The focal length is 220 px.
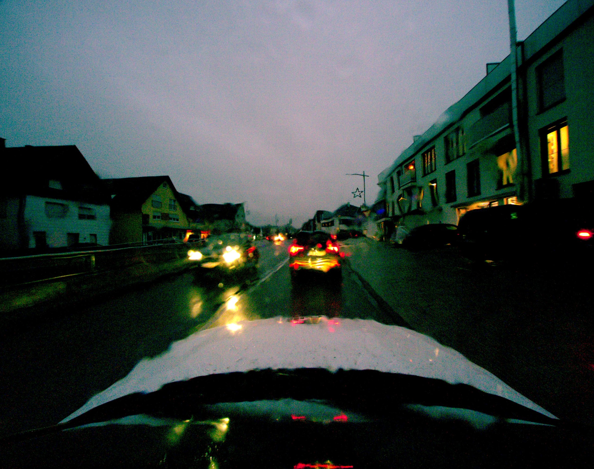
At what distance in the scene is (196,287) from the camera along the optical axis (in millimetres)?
6885

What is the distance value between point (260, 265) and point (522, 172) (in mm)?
14645

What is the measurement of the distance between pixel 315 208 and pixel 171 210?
4182 cm

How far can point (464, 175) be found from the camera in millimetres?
16349

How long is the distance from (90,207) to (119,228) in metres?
6.99

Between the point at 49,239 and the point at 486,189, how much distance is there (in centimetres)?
3938

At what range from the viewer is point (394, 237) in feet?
56.3

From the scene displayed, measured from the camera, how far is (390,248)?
16.7m

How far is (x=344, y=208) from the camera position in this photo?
78.3m

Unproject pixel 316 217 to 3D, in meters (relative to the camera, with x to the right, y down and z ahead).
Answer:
(0.51, -0.51, 7.37)

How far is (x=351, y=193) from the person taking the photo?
1048 inches

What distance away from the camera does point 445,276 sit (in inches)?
267

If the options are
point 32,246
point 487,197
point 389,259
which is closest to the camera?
point 389,259

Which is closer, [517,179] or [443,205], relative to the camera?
[517,179]

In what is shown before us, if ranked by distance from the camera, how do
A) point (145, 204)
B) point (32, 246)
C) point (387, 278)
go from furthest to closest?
point (145, 204), point (32, 246), point (387, 278)

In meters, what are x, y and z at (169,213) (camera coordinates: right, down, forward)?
(-23.90, -3.61, 40.33)

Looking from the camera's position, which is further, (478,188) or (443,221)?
(443,221)

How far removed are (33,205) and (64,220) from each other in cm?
310

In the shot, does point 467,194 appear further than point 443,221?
No

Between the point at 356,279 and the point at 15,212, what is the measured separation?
3268 cm

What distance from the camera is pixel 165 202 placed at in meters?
39.5

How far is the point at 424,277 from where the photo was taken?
6.81 meters

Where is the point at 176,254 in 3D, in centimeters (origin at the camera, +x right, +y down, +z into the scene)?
(-589, 98, 1049)
